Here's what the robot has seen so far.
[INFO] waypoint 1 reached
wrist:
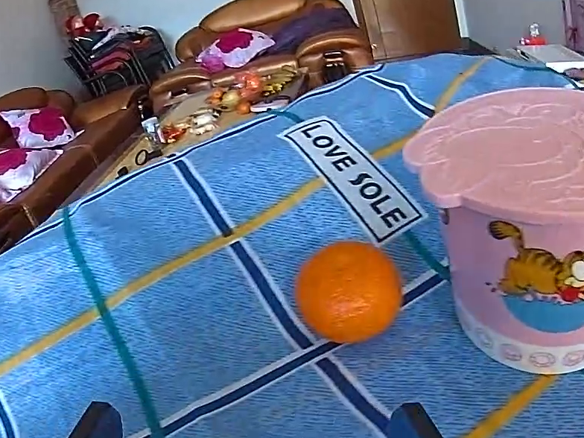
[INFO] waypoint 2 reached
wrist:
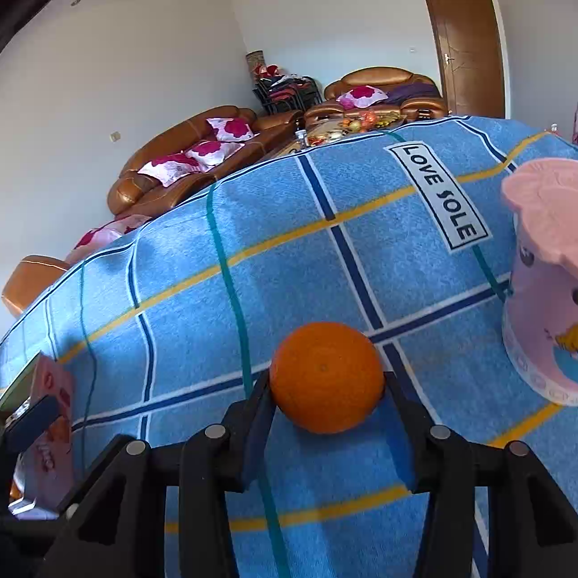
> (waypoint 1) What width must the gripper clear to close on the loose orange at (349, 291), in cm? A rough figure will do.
5 cm, roughly.
